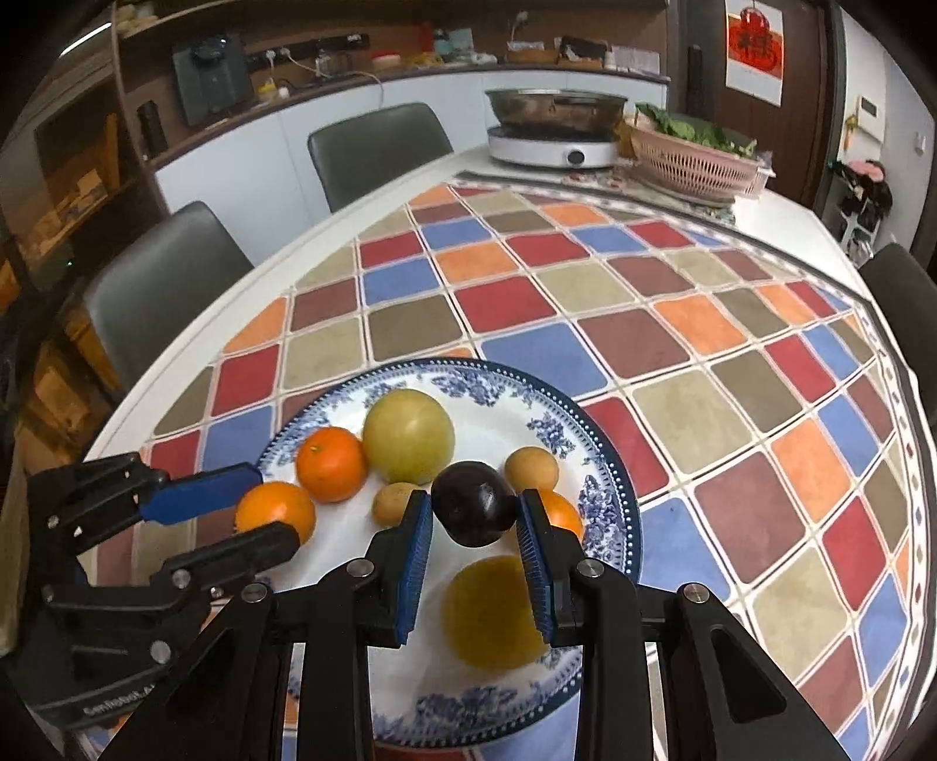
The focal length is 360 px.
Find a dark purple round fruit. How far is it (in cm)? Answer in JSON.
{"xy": [473, 510], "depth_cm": 11.3}
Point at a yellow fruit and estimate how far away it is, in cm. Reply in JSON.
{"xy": [494, 612], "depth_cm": 10.9}
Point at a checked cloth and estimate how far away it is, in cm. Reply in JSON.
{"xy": [673, 352], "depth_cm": 23.6}
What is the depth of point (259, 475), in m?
0.139
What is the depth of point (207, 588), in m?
0.081
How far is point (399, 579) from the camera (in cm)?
7.6
